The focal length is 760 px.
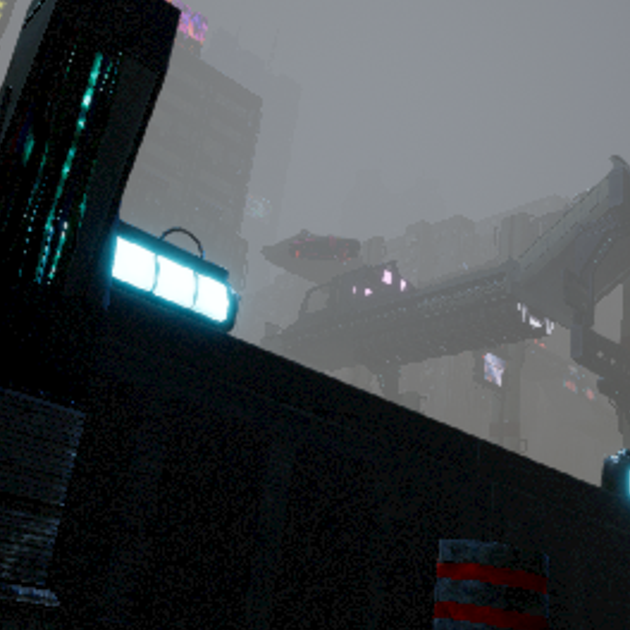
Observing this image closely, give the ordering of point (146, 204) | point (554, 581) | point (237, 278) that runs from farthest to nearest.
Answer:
point (237, 278) > point (146, 204) > point (554, 581)

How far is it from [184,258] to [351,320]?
138ft

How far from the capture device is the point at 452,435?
19.9 ft

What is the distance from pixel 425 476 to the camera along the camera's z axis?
5550mm

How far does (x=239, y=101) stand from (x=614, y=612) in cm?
7588

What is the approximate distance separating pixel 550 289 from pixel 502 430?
19476 mm

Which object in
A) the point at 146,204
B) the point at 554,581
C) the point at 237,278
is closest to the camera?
the point at 554,581

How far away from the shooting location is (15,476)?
9.05 feet

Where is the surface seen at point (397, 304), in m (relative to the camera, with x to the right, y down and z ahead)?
(4.41, -0.57, 43.54)

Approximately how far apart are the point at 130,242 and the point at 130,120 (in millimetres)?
1005

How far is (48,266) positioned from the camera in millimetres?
3315

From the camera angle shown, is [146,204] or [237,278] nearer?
[146,204]

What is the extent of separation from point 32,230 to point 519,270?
37.2 meters

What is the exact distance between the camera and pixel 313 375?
5227 mm

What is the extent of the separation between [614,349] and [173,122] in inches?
1916

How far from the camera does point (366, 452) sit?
5.20m

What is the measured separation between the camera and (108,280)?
326 cm

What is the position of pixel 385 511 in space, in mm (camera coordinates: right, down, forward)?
(453, 1337, 5210)

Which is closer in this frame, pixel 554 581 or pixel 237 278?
pixel 554 581

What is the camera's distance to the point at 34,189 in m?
3.55

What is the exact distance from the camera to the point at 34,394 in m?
2.87

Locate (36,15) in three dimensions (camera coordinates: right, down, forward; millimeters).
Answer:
(-1310, -1398, 3490)
